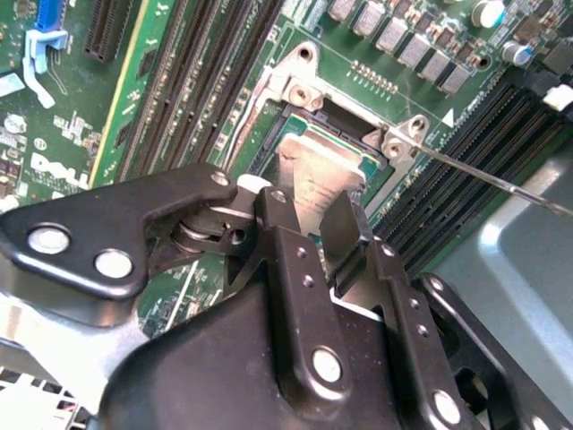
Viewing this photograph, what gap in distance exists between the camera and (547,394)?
12.4 centimetres

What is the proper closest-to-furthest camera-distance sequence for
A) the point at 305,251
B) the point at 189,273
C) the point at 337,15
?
the point at 305,251 → the point at 337,15 → the point at 189,273

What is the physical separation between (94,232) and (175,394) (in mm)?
34

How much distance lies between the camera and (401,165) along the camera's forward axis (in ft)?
0.523

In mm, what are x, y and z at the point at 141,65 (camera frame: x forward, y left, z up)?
(116, 48, 49)

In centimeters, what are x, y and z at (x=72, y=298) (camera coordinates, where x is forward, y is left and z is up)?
(5.8, 3.5, -1.4)

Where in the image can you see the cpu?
(313, 171)

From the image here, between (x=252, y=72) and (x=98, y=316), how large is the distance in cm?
10.7

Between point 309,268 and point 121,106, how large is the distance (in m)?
0.084

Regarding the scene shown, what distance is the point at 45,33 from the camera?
0.120 m

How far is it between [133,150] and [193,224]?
2.65 inches

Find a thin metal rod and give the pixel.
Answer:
[501, 184]

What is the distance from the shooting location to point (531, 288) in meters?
0.148

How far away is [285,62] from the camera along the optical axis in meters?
0.135

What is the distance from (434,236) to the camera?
180 mm

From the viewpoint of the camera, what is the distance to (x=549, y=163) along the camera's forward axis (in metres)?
0.162

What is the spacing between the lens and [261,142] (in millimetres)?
153

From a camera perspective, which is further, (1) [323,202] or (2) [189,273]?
(2) [189,273]

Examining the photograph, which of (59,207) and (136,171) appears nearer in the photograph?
(59,207)
